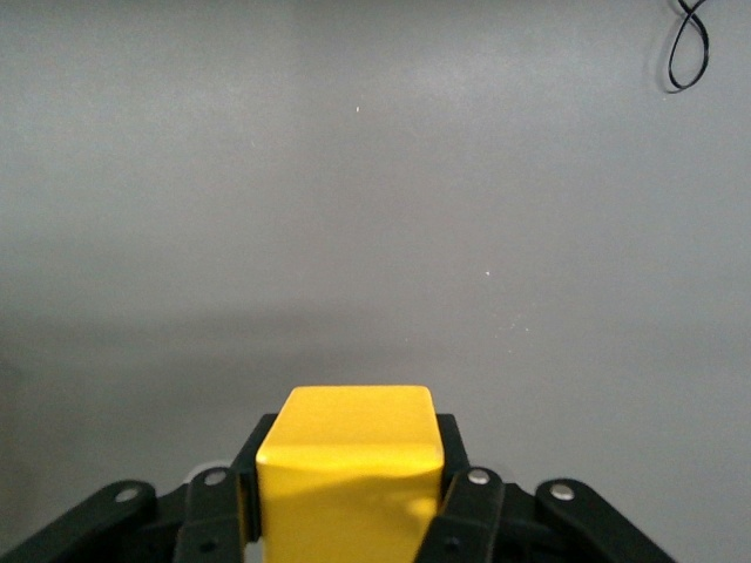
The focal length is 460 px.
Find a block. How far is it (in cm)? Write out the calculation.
Location: (349, 465)
Opposite edges: (257, 474), (442, 474)
Size in pixels = 442 − 257 = 185 px
Actual size ≈ 4.8 cm
Distance = focal length × actual size ÷ size in pixels = 460 × 4.8 ÷ 185 = 11.9 cm
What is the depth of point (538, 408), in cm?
57.0
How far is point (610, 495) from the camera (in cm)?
59.8
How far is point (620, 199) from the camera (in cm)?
50.5
